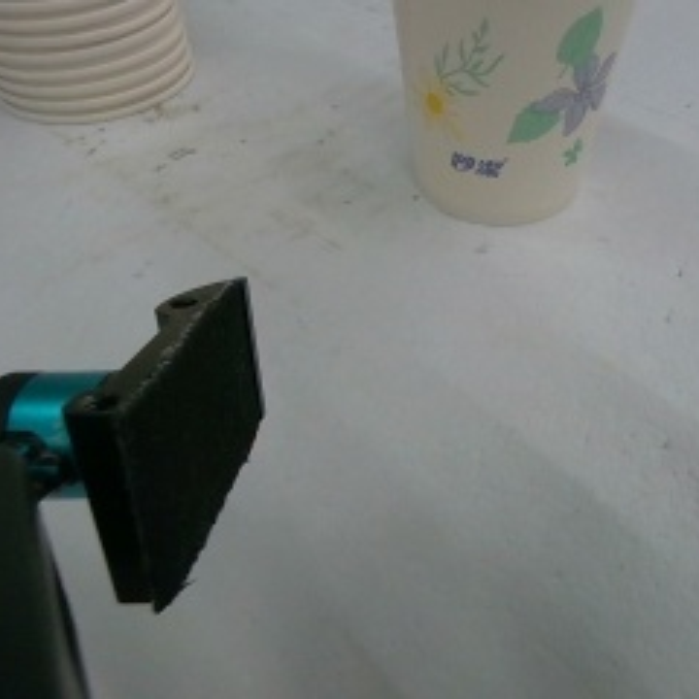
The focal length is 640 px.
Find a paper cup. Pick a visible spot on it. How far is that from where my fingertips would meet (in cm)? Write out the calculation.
Where the fingertips would meet: pixel (494, 385), depth ≈ 11.2 cm
Paper cup: pixel (508, 59), depth ≈ 14.8 cm
Forward = object depth - fingertip depth = 14.8 - 11.2 = 3.6 cm
Right of the fingertips ≈ 0.6 cm
Down from the fingertips ≈ -7.4 cm
Straight-line distance = √(forward² + right² + down²) = √(3.6² + 0.6² + (-7.4)²) = 8.3 cm
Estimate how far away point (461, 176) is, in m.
0.178
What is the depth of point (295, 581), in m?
0.116
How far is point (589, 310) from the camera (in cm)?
16.5
